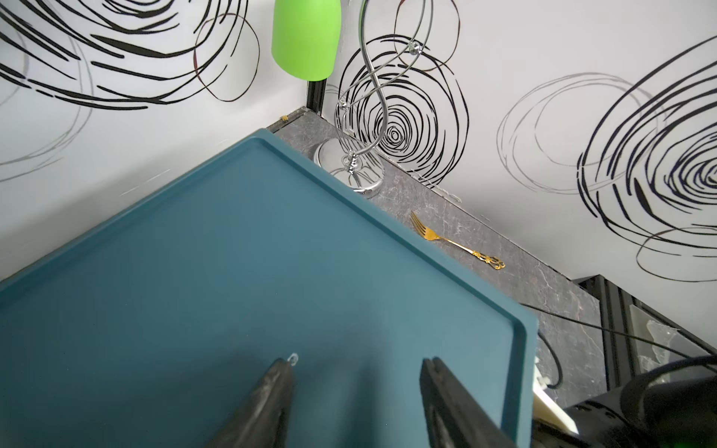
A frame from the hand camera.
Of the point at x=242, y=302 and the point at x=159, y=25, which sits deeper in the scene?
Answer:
The point at x=159, y=25.
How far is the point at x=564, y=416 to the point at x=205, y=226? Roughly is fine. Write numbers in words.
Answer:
Twenty-eight centimetres.
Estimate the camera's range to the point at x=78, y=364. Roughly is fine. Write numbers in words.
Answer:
Nine centimetres.
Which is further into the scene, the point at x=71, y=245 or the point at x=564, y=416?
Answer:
The point at x=564, y=416.
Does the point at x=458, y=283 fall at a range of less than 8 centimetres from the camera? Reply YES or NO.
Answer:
NO.
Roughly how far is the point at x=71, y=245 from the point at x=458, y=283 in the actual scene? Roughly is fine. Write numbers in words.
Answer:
Nineteen centimetres.
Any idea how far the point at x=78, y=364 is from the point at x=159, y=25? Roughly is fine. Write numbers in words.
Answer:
Thirty-seven centimetres.
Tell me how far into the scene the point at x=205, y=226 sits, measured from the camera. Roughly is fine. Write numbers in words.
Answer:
Thirteen centimetres.
